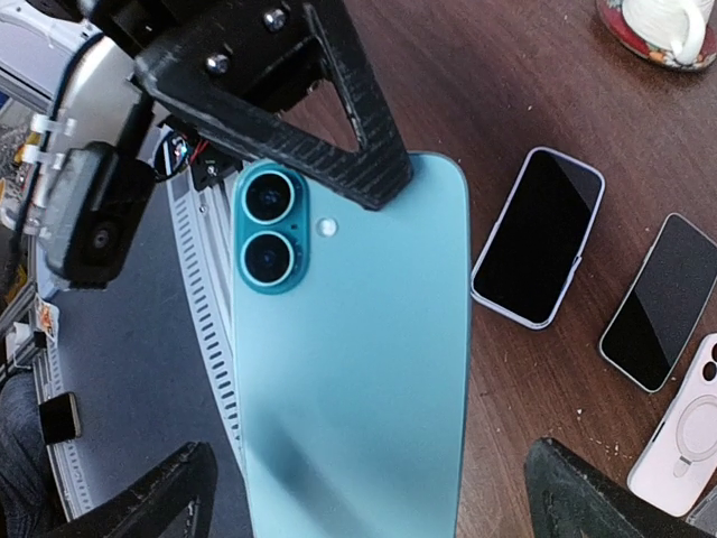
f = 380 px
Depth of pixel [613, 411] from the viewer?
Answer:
Approx. 24.7 centimeters
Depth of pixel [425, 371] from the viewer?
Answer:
Approx. 10.2 centimeters
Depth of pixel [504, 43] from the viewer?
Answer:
Approx. 35.1 centimeters
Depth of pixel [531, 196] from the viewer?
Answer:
Approx. 29.8 centimeters
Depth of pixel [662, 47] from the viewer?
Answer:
Approx. 27.2 centimeters
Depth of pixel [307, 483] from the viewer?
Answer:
Approx. 10.3 centimeters
